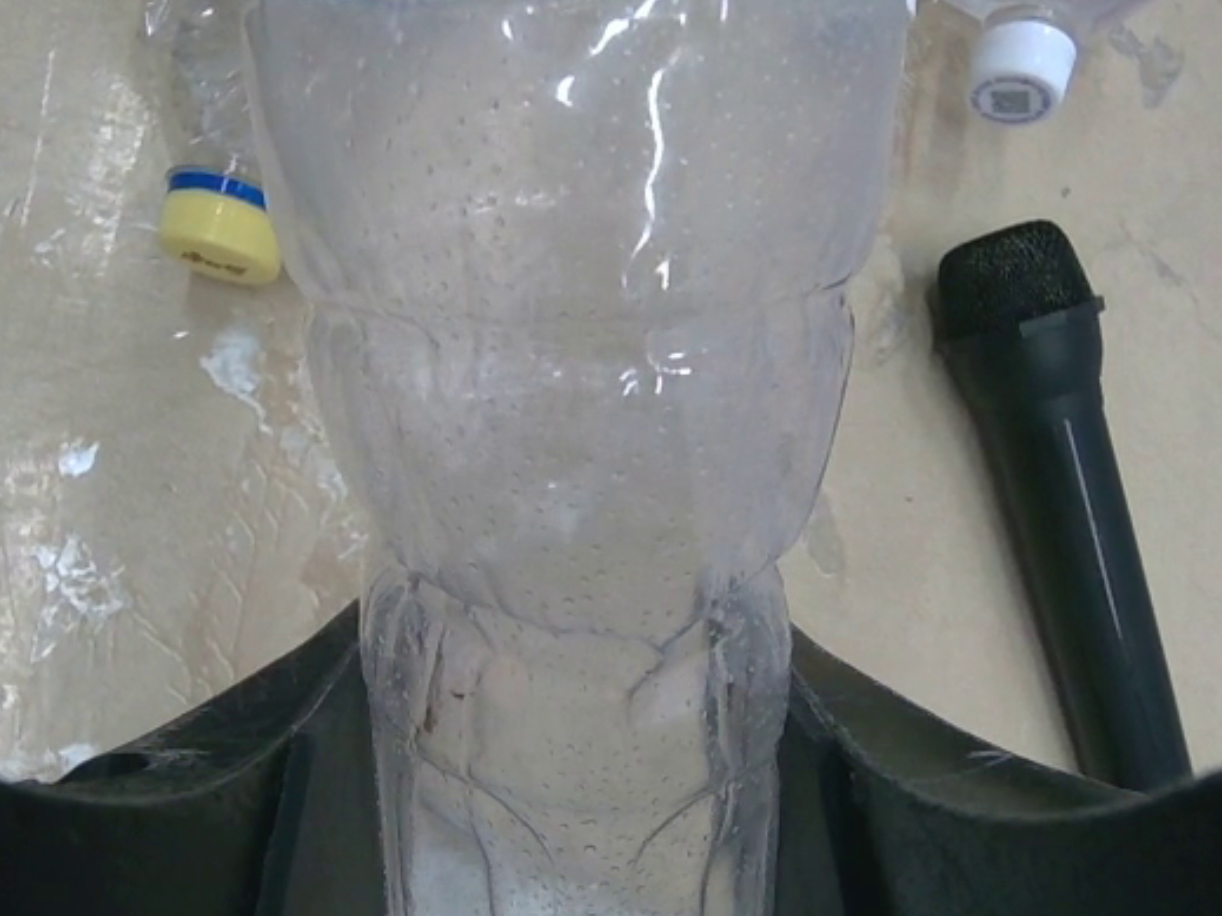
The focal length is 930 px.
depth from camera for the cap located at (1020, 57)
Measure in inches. Its depth is about 11.0 inches.
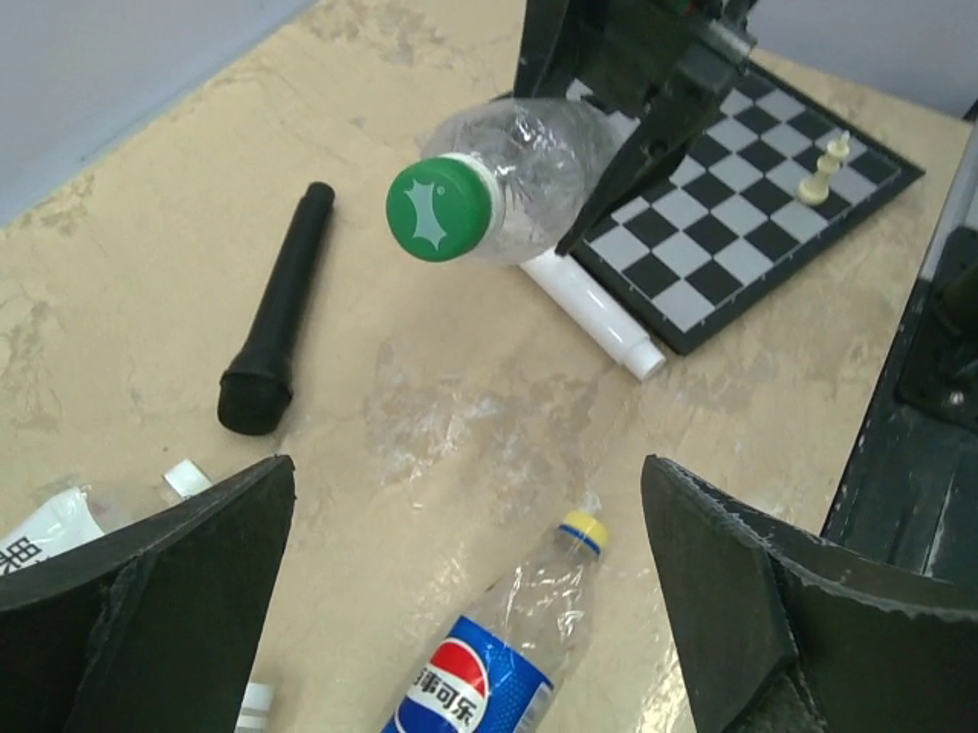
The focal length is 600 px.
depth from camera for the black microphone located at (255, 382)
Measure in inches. Its depth is about 15.7 inches.
